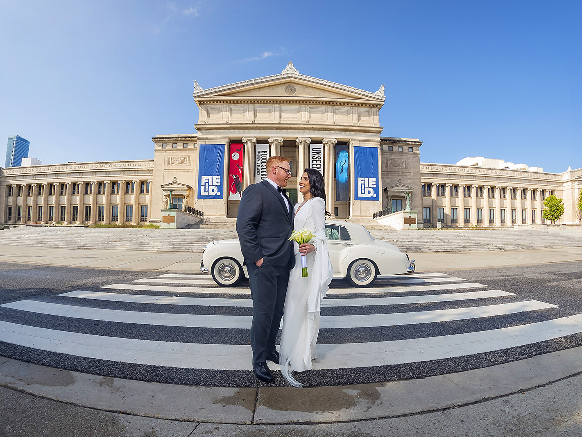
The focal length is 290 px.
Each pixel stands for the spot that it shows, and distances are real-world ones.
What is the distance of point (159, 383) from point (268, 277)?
1283 millimetres

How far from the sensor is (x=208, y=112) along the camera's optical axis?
126 ft

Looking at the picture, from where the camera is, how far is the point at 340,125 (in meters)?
38.1

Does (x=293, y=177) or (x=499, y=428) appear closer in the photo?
(x=499, y=428)

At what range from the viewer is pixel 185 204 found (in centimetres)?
3851

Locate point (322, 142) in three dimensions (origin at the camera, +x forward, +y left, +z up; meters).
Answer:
(38.13, -4.03, 10.03)

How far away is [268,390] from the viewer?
7.86 ft

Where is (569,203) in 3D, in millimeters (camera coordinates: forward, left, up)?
(52849, -49138, 2757)

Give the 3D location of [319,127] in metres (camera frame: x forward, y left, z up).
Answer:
(37.55, -3.66, 11.79)

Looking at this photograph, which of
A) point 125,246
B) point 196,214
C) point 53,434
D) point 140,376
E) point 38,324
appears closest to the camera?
point 53,434

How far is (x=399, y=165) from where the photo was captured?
43.7m

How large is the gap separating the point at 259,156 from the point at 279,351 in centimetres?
3497

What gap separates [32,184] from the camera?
49.1 meters

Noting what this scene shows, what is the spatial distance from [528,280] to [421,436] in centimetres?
823

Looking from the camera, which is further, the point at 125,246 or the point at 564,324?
the point at 125,246

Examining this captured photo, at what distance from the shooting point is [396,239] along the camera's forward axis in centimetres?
2169

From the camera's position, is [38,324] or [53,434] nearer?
[53,434]

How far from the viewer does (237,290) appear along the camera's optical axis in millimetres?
6403

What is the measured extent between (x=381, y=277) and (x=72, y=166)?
57286 mm

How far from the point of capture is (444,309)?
5006 millimetres

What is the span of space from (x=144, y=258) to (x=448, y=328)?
1244 centimetres

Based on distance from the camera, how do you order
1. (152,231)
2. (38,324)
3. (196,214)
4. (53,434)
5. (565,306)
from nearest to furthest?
(53,434) → (38,324) → (565,306) → (152,231) → (196,214)

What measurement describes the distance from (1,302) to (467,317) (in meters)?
7.86
